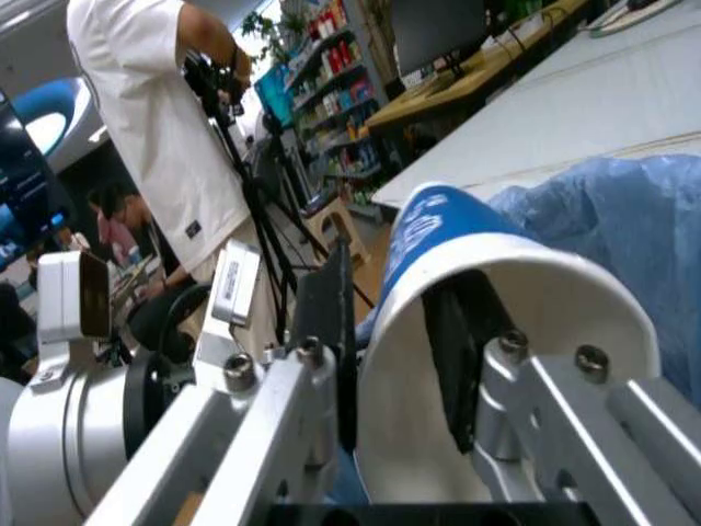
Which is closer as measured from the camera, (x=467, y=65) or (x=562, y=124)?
(x=562, y=124)

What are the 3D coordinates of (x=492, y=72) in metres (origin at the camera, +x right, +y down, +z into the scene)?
(0.574, -0.549, 1.360)

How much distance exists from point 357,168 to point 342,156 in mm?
393

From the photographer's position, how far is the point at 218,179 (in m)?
1.166

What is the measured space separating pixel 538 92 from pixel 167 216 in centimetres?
107.6

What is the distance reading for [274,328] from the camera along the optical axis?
4.310 feet

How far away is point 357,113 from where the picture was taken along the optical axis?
127.87 inches

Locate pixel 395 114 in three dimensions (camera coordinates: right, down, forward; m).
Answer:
(0.276, -0.592, 1.891)

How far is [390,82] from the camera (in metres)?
2.902

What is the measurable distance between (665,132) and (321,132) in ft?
13.138

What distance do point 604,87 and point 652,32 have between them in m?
0.171

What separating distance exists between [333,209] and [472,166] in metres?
2.146

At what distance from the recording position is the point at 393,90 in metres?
2.846

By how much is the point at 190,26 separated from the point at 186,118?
0.228 meters

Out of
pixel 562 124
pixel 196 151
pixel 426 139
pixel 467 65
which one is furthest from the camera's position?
pixel 426 139

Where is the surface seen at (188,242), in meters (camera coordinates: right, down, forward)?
(-0.512, -0.049, 1.167)

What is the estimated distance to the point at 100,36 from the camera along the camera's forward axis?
3.205 ft

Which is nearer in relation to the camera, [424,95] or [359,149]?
[424,95]

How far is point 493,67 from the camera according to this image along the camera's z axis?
4.453ft

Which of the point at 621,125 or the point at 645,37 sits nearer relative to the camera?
the point at 621,125

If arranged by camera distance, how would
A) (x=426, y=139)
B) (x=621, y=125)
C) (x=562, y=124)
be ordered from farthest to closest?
(x=426, y=139) > (x=562, y=124) > (x=621, y=125)

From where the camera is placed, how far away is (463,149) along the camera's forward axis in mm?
706

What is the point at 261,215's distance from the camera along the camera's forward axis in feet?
4.391
